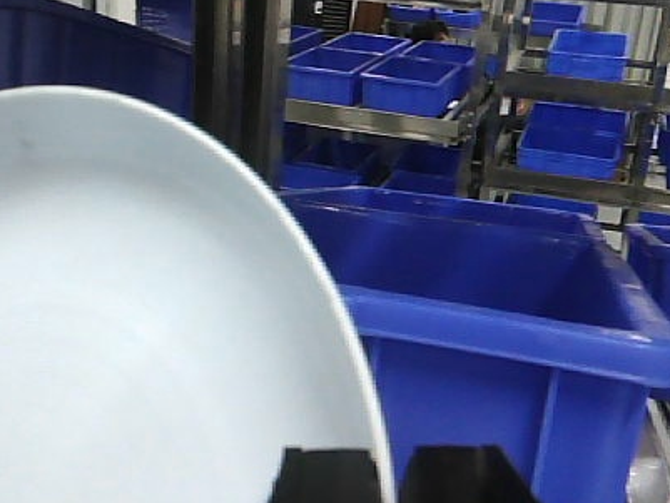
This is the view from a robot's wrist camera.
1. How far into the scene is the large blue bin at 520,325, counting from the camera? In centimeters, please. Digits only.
32.2
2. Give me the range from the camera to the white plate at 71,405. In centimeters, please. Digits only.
16.9
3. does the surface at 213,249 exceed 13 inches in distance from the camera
no
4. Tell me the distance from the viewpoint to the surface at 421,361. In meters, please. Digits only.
0.336
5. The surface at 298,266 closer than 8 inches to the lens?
yes
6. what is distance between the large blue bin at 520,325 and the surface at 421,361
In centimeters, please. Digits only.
4.3
